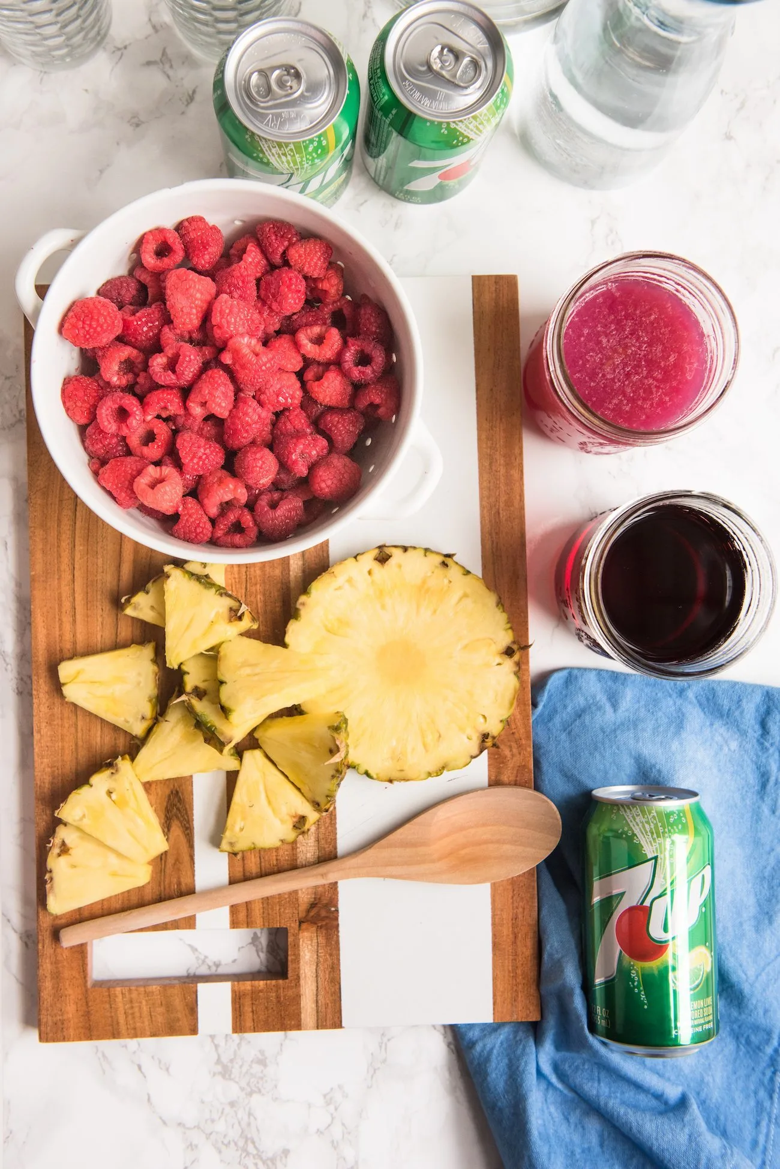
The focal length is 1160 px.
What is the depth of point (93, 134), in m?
0.559
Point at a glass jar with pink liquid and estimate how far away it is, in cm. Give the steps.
Position in the image: (633, 354)
Opposite edges: (537, 422), (722, 291)
Size in the image = sqrt((722 - 537)^2 + (422 - 291)^2) = 227 px
Real size: about 10.1 cm
Distance from the camera = focal length * real size / size in the image = 1160 * 10.1 / 227 = 51.6 cm
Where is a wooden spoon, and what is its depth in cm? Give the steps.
Position in the image: (400, 854)
Opposite edges: (60, 938), (558, 818)
Size in the image = sqrt((558 - 60)^2 + (938 - 818)^2) = 512 px
Real size: about 24.1 cm
Distance from the camera = focal length * real size / size in the image = 1160 * 24.1 / 512 = 54.6 cm
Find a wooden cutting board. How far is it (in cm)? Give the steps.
Position in the image: (270, 592)
Opposite edges: (124, 1036), (475, 276)
Size in the image = sqrt((475 - 124)^2 + (1036 - 276)^2) = 837 px
Real size: about 39.7 cm
Distance from the camera = focal length * real size / size in the image = 1160 * 39.7 / 837 = 55.0 cm
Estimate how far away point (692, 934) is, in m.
0.531
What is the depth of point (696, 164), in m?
0.582
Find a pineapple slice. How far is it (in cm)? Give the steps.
Position in the image: (408, 659)
Opposite edges: (352, 559), (469, 760)
Size in the image = sqrt((469 - 352)^2 + (760 - 559)^2) = 233 px
Real size: about 10.8 cm
Distance from the camera = focal length * real size / size in the image = 1160 * 10.8 / 233 = 53.8 cm
